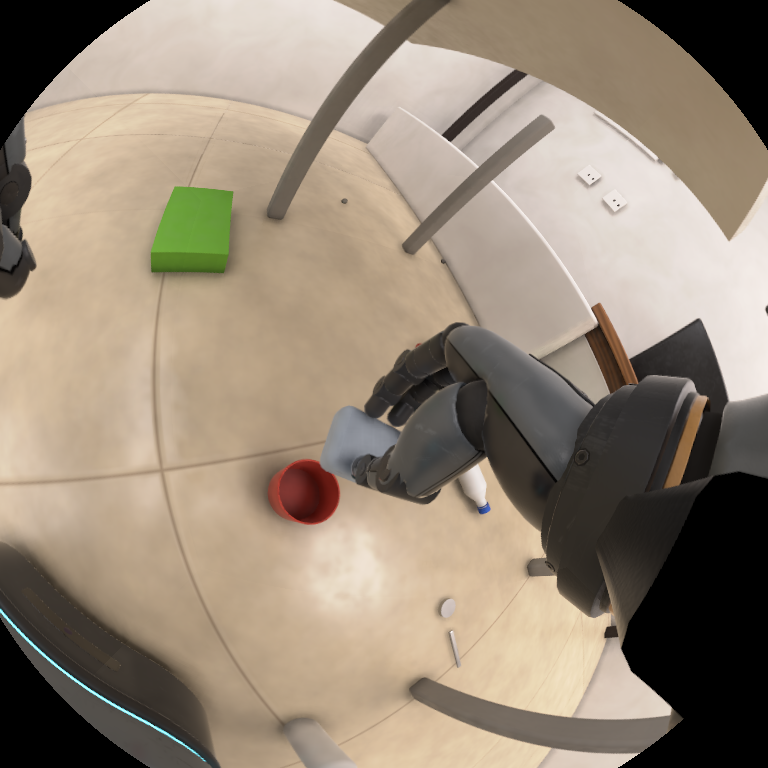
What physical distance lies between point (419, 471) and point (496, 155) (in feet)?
3.11

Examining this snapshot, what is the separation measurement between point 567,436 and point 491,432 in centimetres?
2.3

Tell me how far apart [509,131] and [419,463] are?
2679 millimetres

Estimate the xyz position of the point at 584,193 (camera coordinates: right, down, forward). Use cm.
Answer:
(133.1, -126.4, 112.6)

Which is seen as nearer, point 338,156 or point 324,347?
point 324,347

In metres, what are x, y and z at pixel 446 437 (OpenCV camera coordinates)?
(0.020, 0.018, 0.086)

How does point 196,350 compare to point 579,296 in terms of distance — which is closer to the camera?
point 196,350

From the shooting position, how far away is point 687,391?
3.2 centimetres

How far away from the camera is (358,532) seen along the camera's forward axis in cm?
41.6

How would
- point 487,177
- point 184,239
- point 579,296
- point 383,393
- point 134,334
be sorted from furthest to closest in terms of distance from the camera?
point 579,296
point 487,177
point 184,239
point 134,334
point 383,393

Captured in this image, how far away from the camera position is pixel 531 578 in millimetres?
621

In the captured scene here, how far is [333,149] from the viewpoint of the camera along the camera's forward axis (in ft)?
3.64

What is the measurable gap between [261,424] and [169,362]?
0.19 meters

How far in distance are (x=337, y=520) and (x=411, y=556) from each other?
6.86 inches

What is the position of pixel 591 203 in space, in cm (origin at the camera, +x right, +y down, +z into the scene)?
(135.1, -117.5, 111.3)

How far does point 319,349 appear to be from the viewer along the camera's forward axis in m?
0.53

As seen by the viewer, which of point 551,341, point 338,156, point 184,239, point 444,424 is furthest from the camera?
point 338,156

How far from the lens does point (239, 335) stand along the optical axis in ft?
1.43

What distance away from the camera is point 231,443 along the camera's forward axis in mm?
359

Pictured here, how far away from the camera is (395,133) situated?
3.985 feet

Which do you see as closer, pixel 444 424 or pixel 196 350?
pixel 444 424

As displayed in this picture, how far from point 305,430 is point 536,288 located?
87.7 cm

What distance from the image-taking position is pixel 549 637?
555 mm
